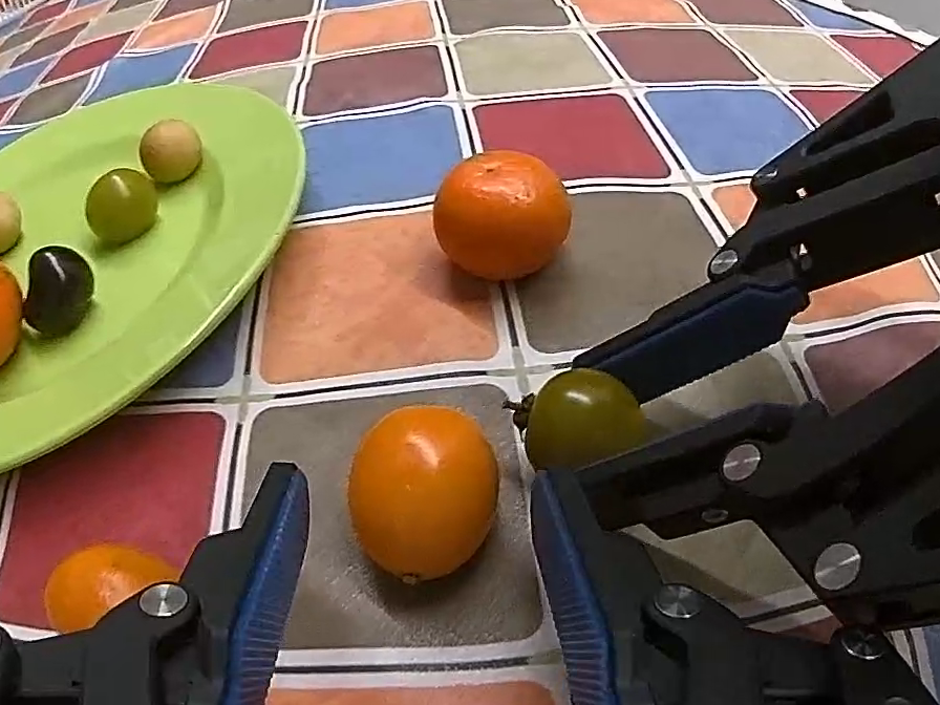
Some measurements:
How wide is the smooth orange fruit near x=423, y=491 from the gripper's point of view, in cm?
3.1 centimetres, roughly.
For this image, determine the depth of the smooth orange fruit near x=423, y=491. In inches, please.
4.8 inches or so.
